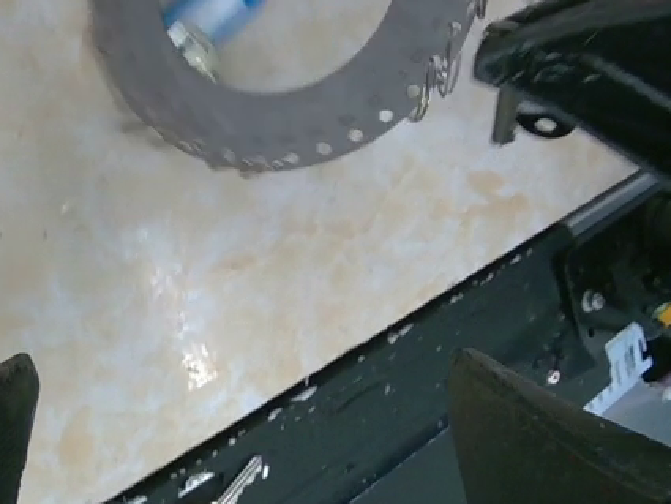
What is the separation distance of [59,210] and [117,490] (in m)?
0.115

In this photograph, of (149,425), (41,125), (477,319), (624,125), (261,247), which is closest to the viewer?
(624,125)

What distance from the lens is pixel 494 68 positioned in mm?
218

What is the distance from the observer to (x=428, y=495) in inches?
14.35

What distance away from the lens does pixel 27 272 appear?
0.238 metres

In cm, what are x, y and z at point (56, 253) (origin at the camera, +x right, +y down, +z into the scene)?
(-10.5, 0.0, 24.5)

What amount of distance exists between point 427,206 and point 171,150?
0.145 metres

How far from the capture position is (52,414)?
0.246 meters

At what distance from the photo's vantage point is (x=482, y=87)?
0.383 metres

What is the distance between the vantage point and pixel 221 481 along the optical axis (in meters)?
0.292

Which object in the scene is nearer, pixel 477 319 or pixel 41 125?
pixel 41 125

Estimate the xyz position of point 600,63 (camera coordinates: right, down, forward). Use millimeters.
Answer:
(71, -51, 198)

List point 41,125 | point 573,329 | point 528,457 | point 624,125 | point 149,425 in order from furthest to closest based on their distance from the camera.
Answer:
point 573,329
point 149,425
point 41,125
point 624,125
point 528,457

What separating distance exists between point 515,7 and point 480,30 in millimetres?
36

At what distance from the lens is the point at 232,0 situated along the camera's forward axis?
10.48 inches

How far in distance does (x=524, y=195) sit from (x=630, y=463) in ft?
1.108

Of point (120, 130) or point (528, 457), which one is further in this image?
point (120, 130)

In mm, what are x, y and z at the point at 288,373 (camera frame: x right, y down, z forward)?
(-22, 56, 313)

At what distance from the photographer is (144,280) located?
267mm

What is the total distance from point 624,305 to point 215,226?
0.291 m

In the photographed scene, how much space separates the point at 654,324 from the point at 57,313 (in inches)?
16.13

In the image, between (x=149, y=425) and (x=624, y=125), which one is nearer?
(x=624, y=125)

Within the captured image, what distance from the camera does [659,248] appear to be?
45.3cm
